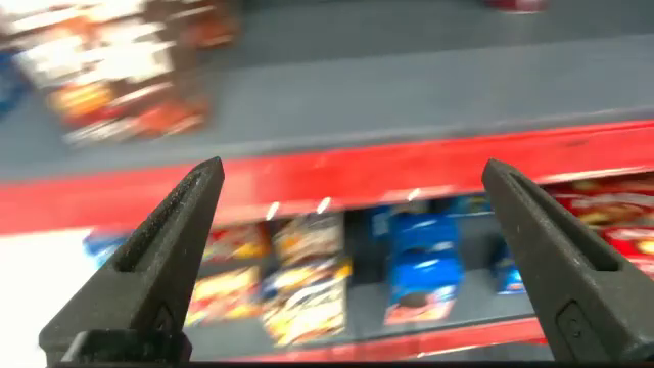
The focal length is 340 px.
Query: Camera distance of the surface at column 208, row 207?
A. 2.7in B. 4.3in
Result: B.
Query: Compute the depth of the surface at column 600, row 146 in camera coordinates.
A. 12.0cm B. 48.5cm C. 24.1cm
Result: C.
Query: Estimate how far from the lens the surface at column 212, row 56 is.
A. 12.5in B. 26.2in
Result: A.
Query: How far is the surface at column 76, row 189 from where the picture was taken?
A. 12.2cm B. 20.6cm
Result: B.
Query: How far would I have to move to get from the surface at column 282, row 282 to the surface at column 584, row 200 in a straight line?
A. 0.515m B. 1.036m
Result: A.
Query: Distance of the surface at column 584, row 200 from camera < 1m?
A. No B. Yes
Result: B.
